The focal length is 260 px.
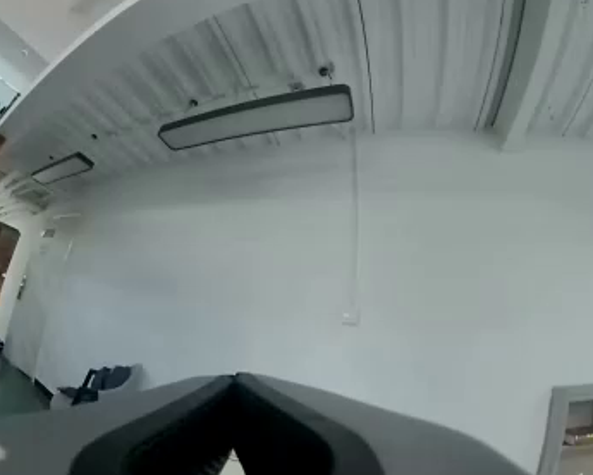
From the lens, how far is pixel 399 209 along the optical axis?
1.509 metres

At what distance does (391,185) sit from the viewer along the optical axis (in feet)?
5.200

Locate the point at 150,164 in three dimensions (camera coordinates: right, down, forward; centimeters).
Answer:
(-144.7, -76.4, 227.4)

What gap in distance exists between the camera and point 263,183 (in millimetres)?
1825

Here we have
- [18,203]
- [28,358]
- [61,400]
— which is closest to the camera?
[61,400]

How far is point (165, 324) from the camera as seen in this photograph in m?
1.544

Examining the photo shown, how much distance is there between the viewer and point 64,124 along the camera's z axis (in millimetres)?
1636

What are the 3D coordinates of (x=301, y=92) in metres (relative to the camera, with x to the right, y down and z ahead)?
(0.045, -0.692, 1.161)

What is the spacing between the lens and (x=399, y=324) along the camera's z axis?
1264 millimetres

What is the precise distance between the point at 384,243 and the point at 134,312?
70.06 inches

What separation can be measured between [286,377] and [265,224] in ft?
3.071

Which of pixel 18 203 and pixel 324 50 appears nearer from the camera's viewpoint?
pixel 324 50

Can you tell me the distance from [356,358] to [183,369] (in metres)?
1.037

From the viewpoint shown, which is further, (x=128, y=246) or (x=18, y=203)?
(x=18, y=203)

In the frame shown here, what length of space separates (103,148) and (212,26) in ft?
5.708

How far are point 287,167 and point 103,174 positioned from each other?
2.265 metres

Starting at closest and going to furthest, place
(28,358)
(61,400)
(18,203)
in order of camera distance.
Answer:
(61,400) → (28,358) → (18,203)

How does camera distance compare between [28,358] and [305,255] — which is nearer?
[305,255]

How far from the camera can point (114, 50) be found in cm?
93.7

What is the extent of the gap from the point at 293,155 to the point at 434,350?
4.911 feet

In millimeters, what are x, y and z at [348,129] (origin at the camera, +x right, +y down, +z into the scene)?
(375, -743, 1764)

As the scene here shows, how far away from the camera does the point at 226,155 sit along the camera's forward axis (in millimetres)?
2049

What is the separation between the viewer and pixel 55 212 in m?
2.580
